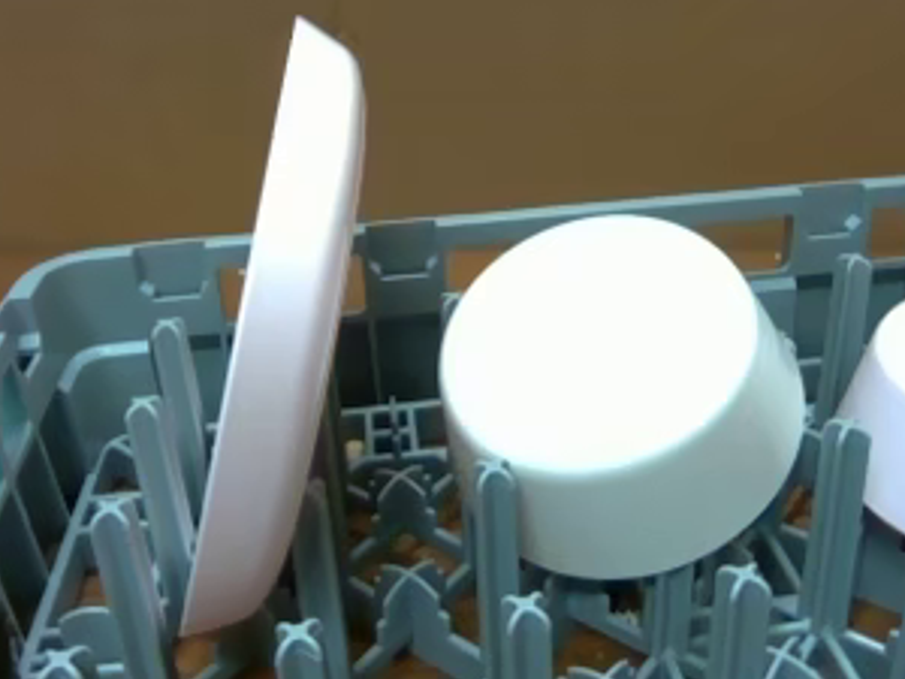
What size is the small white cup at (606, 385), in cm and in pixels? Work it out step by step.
Actual size ≈ 10.9 cm
Edge pixels: (513, 251), (716, 544)
Apparent size = √((716 - 513)² + (544 - 251)²) = 356 px
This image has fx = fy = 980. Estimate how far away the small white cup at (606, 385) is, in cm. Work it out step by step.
Depth = focal length · actual size / apparent size = 980 · 10.9 / 356 = 30.0 cm
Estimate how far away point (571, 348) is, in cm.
28.8
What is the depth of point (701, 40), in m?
0.575
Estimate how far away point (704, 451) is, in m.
0.268
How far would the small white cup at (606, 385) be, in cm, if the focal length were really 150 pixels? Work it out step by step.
Depth = focal length · actual size / apparent size = 150 · 10.9 / 356 = 4.6 cm
